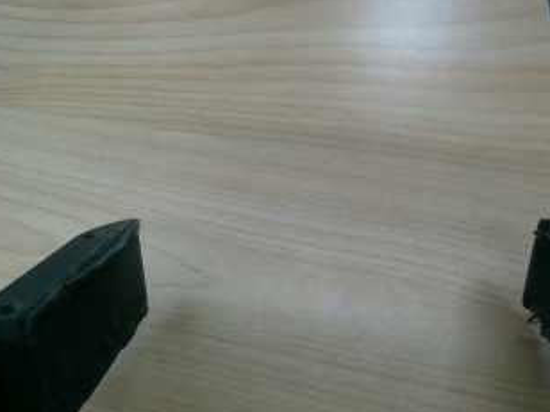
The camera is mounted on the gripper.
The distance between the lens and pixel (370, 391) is 11 cm.
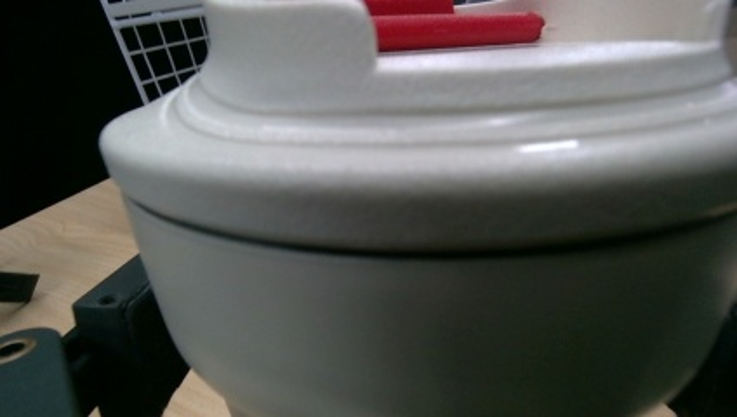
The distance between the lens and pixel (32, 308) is 32 cm.
